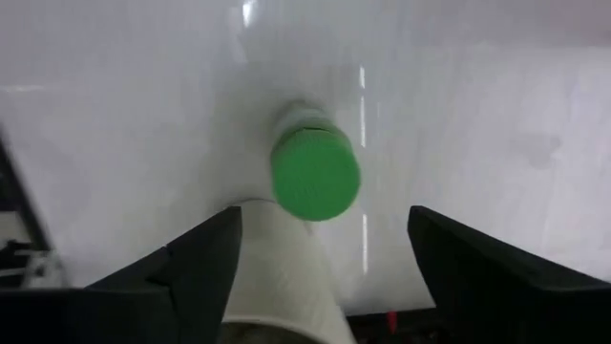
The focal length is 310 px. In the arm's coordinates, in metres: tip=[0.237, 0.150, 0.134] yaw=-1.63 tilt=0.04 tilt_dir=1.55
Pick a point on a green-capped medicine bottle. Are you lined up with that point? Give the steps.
Green-capped medicine bottle: pixel (315, 176)
Going straight down, the gripper lands at: (329, 179)
Error right in the picture ≈ -0.007 m
Error up in the picture ≈ 0.002 m
Picture right, in the arm's axes = (cos(yaw), sin(yaw)) = (cos(-1.63), sin(-1.63)) = (-0.059, -0.998)
Picture up, in the arm's axes = (-sin(yaw), cos(yaw)) = (0.998, -0.059)
Move = error right × picture right + error up × picture up = -0.007 × (-0.059, -0.998) + 0.002 × (0.998, -0.059) = (0.002, 0.007) m
Goal = tip + move = (0.237, 0.150) + (0.002, 0.007) = (0.239, 0.157) m
Length of the move = √(0.002² + 0.007²) = 0.007 m
Lined up (within 0.02 m)? 0.007 < 0.02, so yes
